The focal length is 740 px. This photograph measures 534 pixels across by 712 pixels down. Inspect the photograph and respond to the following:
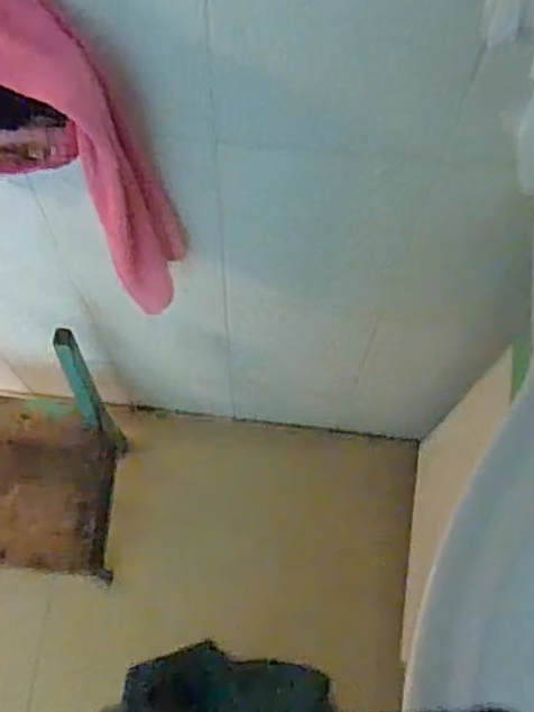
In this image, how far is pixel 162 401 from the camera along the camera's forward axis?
1351mm

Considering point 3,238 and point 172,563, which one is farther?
point 172,563

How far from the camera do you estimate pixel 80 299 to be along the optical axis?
1149mm

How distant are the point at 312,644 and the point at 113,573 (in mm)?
409

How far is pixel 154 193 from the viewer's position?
723 millimetres

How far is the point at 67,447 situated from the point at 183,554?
38.1cm

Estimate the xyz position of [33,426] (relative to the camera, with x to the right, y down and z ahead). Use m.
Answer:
(-0.406, 0.122, 1.254)

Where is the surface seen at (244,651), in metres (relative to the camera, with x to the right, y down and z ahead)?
(-0.045, 0.583, 1.411)

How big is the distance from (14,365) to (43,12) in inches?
31.55

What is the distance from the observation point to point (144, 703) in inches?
51.46

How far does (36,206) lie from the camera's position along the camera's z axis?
99.3cm

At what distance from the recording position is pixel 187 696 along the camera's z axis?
1310 millimetres

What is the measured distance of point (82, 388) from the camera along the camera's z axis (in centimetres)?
109.9

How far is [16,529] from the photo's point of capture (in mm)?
1172

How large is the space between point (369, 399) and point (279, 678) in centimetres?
55.1

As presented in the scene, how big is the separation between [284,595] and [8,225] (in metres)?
0.862

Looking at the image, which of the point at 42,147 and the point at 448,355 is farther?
the point at 448,355

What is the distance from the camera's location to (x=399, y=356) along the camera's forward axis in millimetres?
1163

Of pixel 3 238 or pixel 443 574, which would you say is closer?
pixel 443 574

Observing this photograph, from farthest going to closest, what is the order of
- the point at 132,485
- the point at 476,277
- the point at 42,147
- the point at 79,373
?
1. the point at 132,485
2. the point at 79,373
3. the point at 476,277
4. the point at 42,147

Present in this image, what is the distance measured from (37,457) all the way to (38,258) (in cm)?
34.5

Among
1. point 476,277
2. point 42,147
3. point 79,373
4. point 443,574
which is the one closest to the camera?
point 443,574

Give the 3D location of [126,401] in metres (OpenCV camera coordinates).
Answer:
(-0.266, 0.086, 1.376)
